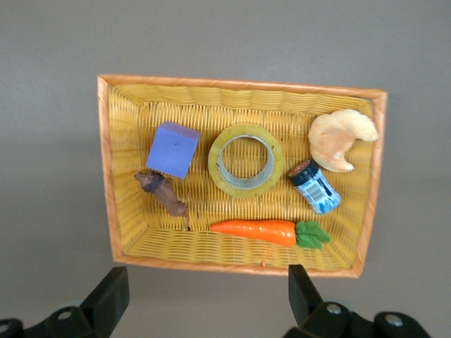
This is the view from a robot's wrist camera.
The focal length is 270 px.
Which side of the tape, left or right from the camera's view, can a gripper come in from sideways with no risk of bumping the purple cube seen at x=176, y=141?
right
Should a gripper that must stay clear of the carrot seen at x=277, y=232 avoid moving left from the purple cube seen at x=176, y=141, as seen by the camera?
no
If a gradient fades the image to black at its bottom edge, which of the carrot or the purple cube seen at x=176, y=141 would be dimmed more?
the carrot
